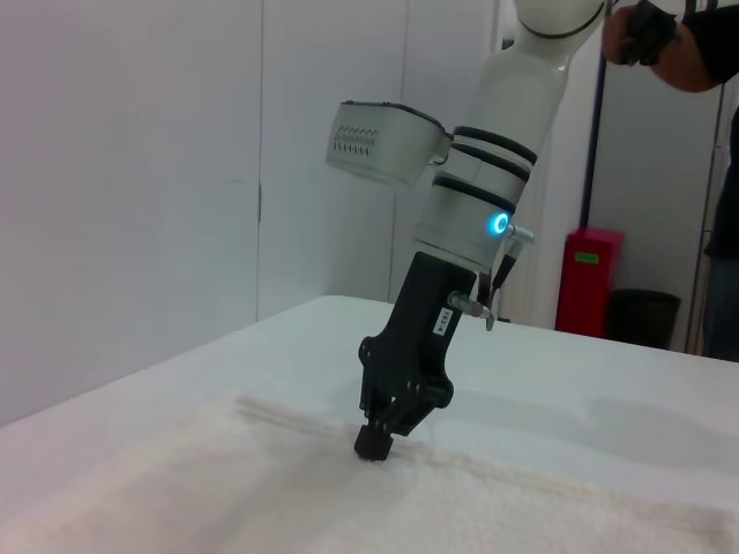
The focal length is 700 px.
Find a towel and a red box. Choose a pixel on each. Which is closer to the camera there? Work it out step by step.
Towel: at (249, 476), depth ≈ 46.3 cm
Red box: at (591, 248), depth ≈ 296.9 cm
Depths: 46.3 < 296.9
Closer to the camera: towel
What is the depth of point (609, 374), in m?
0.706
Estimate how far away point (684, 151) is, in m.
3.036
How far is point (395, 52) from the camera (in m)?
1.044
